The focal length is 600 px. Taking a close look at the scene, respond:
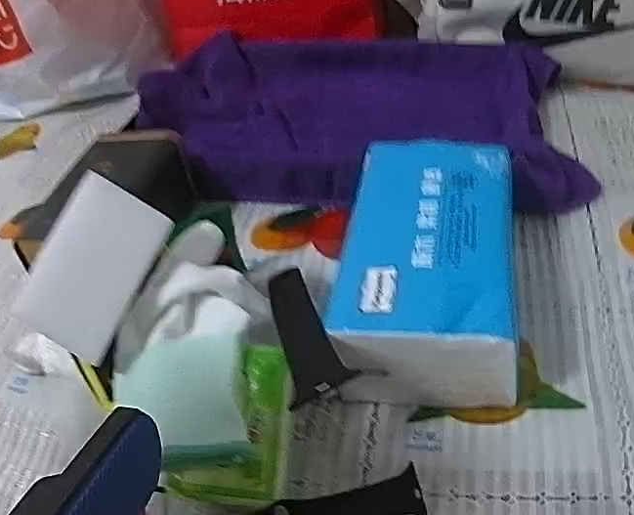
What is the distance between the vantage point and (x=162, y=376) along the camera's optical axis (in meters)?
0.273

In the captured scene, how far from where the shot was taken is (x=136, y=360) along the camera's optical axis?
0.284 metres

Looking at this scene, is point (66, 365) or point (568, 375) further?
point (66, 365)

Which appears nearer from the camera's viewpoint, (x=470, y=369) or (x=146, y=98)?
(x=470, y=369)

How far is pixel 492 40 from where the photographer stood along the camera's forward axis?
51.9 cm

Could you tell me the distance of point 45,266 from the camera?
0.274 metres

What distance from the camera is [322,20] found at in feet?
1.899

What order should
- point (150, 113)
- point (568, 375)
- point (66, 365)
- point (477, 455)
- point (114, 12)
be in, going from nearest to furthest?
point (477, 455) < point (568, 375) < point (66, 365) < point (150, 113) < point (114, 12)

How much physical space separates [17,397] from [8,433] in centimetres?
2.6

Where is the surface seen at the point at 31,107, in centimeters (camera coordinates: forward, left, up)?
(62.2, 33.3, 16.5)

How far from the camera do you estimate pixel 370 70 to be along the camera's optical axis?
555 mm

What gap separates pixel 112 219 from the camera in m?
0.281

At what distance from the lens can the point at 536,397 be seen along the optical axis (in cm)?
28.5

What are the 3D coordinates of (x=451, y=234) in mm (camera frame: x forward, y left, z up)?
(295, -67, 12)

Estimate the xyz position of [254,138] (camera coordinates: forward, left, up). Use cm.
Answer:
(49.9, 5.4, 9.9)

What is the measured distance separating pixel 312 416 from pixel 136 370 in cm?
9.0

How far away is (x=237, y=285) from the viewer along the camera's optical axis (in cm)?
29.7

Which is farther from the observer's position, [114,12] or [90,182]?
[114,12]

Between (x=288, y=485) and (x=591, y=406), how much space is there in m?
0.154

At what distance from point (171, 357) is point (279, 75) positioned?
37.7 centimetres

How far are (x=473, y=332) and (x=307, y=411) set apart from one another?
0.098 m

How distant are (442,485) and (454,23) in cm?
42.6

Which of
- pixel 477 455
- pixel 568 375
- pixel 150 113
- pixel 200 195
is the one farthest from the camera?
pixel 150 113
